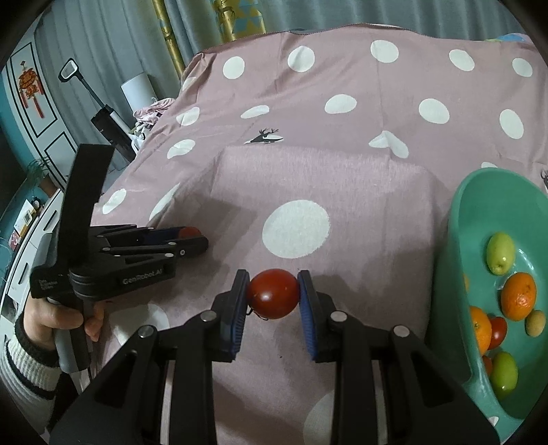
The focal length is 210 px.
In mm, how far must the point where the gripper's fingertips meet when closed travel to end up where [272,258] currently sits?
66

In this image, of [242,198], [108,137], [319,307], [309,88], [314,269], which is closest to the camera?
[319,307]

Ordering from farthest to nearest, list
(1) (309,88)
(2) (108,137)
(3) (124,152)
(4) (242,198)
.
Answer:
(3) (124,152) > (2) (108,137) > (1) (309,88) > (4) (242,198)

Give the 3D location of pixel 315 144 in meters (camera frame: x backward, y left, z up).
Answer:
(-0.296, -0.060, 0.118)

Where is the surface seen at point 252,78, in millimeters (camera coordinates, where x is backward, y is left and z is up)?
(-447, 59, 376)

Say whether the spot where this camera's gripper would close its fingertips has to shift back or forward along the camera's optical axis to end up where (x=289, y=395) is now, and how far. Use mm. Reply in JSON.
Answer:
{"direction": "back", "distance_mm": 18}

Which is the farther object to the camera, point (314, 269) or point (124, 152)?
point (124, 152)

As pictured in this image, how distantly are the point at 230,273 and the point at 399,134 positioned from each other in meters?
0.32

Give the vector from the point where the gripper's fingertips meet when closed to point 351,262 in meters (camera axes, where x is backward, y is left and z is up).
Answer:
(-0.039, -0.063, 0.004)

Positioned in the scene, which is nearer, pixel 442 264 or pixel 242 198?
pixel 442 264

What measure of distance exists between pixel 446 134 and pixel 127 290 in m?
0.47

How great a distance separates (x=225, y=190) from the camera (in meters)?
0.27

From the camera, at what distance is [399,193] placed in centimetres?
18.6

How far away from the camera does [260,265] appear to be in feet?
0.63

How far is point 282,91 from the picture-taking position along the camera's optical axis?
44.2 cm

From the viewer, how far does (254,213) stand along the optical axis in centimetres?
23.6

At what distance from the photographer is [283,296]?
0.337 feet

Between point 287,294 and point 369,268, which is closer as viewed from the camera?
point 287,294

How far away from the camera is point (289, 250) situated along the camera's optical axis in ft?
0.65

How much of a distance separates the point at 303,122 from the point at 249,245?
270 mm

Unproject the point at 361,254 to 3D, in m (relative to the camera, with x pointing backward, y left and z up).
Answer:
(-0.167, -0.073, -0.026)

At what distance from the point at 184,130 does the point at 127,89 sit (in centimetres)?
76.4

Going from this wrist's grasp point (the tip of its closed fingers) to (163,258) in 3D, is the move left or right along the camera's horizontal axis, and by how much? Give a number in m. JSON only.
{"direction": "left", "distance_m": 0.084}

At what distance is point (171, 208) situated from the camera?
0.23 meters

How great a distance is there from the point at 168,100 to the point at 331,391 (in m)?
0.87

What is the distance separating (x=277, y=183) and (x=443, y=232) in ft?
0.62

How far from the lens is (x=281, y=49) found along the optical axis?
0.38 metres
